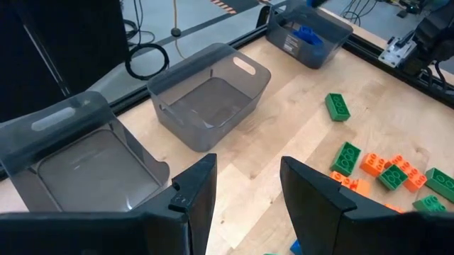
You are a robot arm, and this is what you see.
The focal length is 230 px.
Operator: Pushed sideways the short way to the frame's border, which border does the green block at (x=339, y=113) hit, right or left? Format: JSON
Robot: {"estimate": "right"}
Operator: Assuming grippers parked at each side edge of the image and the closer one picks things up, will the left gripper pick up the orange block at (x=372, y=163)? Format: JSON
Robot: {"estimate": "no"}
